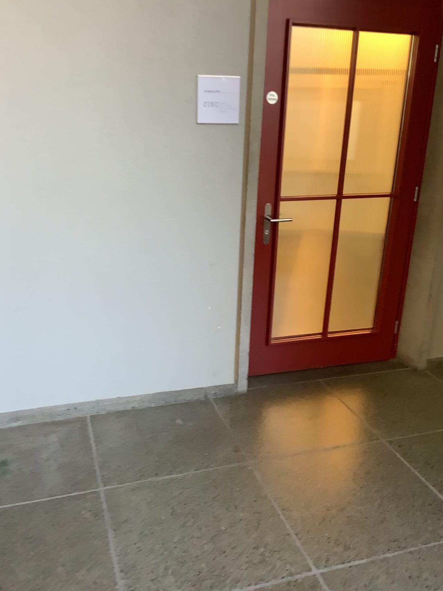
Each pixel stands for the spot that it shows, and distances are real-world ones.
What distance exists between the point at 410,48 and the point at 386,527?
8.04ft

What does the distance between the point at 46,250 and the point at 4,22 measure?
98 cm

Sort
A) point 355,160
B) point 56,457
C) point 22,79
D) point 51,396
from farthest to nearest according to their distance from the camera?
point 355,160
point 51,396
point 56,457
point 22,79

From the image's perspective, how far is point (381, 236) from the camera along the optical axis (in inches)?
137

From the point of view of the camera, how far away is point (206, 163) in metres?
2.78

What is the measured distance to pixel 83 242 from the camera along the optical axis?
2700 millimetres

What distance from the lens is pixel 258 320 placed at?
10.9ft

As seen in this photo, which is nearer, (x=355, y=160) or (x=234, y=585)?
(x=234, y=585)

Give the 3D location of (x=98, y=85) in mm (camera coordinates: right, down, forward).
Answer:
(-548, -939, 2491)

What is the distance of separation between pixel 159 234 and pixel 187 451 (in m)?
1.08

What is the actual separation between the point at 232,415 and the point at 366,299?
1192mm

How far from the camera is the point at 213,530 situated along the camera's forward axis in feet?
7.14

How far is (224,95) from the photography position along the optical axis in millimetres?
2677

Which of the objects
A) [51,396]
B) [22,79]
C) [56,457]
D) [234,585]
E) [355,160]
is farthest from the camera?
[355,160]

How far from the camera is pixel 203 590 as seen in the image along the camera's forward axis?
191 centimetres

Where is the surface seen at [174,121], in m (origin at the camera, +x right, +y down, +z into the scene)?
(-0.22, -0.83, 2.66)

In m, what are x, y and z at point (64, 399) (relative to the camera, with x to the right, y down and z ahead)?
(-0.83, 0.55, 2.92)

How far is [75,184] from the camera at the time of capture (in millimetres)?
2600

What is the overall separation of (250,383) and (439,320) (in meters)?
1.25

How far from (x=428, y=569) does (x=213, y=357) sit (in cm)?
152

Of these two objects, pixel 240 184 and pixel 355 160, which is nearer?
pixel 240 184

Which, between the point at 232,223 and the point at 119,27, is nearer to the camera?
the point at 119,27

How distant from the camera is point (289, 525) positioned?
87.2 inches
